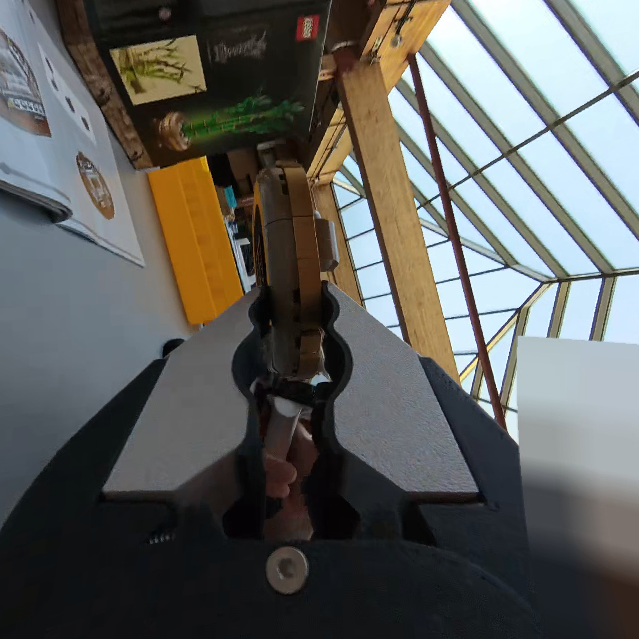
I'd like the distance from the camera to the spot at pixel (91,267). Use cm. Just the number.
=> 23.9
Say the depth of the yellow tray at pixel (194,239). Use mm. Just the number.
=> 599
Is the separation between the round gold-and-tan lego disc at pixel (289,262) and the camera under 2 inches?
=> No.
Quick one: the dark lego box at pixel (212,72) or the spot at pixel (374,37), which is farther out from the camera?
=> spot at pixel (374,37)
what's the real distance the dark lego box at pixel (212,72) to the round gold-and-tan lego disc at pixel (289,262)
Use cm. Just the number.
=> 38.7
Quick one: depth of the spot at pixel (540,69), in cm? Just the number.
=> 427.7
